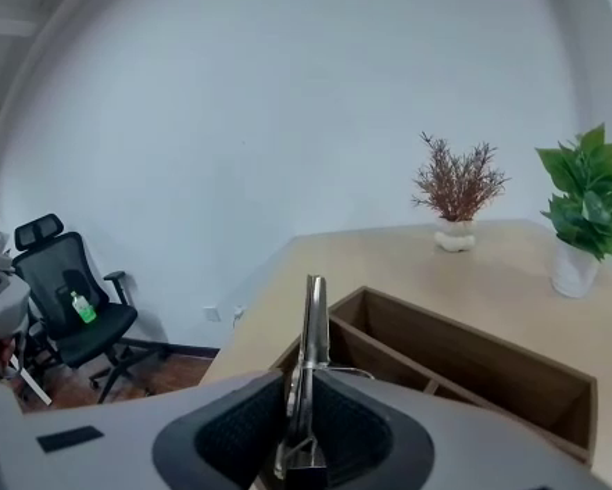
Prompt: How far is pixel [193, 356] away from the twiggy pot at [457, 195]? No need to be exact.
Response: approx 1635 mm

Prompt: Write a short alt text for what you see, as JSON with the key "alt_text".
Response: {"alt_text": "A gripper's view of a pale tabletop with two potted plants and a compartmented box, with an office chair by a white wall to the left."}

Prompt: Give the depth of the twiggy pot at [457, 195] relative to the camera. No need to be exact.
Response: 435 mm from the camera.

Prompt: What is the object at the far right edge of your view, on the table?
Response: It is a plant with green leaves in a white pot.

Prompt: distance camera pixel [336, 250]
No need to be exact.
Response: Roughly 614 mm from the viewpoint.

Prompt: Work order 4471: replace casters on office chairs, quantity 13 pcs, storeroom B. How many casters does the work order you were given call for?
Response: The work order calls for 13 pcs.

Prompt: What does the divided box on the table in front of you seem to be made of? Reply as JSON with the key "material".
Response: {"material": "wood"}

